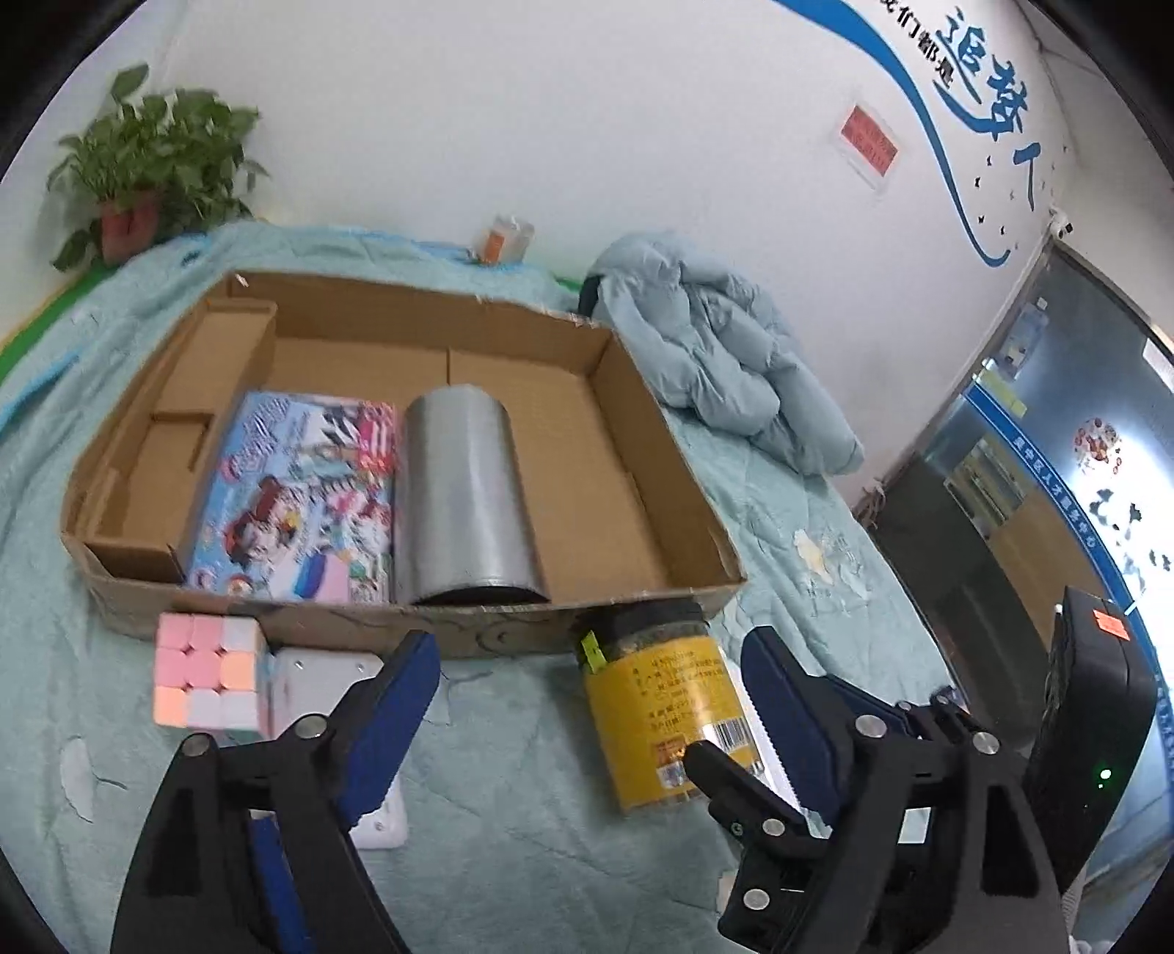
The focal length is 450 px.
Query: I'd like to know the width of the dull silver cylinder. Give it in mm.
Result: 85 mm
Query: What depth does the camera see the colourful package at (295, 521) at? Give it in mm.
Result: 254 mm
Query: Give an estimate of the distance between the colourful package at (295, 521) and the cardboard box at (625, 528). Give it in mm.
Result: 296 mm
